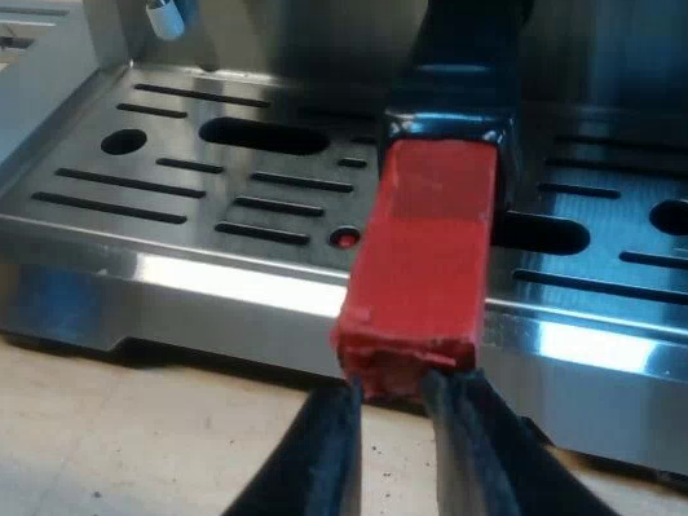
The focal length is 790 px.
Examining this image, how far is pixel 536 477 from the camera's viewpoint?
3.22 inches

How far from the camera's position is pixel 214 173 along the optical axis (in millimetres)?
325

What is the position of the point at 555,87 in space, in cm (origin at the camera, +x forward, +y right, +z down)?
(32.5, 8.7, -7.0)

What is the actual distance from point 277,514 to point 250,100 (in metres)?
0.298

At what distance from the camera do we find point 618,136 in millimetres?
309

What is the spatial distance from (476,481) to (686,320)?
176 millimetres

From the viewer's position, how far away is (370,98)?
348mm

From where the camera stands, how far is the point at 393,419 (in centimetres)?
29.1

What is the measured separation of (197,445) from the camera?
293mm

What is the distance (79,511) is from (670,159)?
9.81 inches

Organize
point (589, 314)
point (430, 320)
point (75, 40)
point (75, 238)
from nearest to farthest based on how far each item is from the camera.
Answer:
1. point (430, 320)
2. point (589, 314)
3. point (75, 238)
4. point (75, 40)

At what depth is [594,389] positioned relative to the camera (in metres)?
0.240

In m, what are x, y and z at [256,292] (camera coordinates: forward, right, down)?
(0.274, -0.030, 0.012)

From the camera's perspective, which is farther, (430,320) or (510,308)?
(510,308)

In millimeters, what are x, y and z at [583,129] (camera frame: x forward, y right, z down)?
(315, 96, -51)

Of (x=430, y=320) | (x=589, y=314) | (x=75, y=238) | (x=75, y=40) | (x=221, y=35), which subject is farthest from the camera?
(x=75, y=40)

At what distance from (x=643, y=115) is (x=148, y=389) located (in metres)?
0.226

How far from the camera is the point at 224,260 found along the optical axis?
0.925 feet

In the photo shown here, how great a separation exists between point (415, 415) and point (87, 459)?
0.397 ft

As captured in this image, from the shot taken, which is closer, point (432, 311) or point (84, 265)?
point (432, 311)

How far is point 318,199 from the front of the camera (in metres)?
0.301

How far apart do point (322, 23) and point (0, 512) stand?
0.228m
